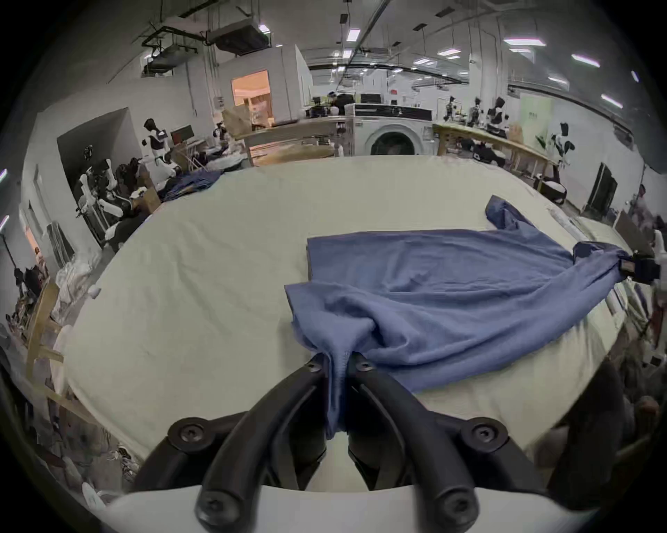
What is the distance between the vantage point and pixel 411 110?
102.1 cm

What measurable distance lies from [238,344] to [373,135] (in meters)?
1.45

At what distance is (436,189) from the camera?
561mm

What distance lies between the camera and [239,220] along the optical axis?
48.0 centimetres

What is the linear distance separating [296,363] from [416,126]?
156.1cm

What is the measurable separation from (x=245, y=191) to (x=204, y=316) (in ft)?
1.70

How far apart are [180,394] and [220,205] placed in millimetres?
571

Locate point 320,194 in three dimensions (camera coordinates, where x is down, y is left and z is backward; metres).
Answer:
(-0.214, 0.039, -0.556)

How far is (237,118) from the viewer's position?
1.06 m

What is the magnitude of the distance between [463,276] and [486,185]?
0.67m

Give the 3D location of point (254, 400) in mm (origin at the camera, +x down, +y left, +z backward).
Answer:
(161, 97, -192)

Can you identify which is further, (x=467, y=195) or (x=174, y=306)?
(x=467, y=195)

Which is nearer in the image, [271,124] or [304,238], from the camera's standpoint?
[304,238]

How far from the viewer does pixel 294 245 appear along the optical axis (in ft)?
1.27

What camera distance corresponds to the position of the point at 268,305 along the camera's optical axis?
0.29 metres

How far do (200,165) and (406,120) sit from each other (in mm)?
4141

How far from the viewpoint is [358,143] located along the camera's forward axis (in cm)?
122.6

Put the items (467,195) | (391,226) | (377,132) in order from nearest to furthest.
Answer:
1. (391,226)
2. (467,195)
3. (377,132)

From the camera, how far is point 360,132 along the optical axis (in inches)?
45.57

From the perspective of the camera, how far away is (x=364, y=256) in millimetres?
325

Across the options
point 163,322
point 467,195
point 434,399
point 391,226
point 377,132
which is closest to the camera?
point 434,399

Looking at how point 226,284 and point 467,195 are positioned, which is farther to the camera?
point 467,195

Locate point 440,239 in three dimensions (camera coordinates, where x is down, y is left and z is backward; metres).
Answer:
(-0.049, -0.186, -0.312)
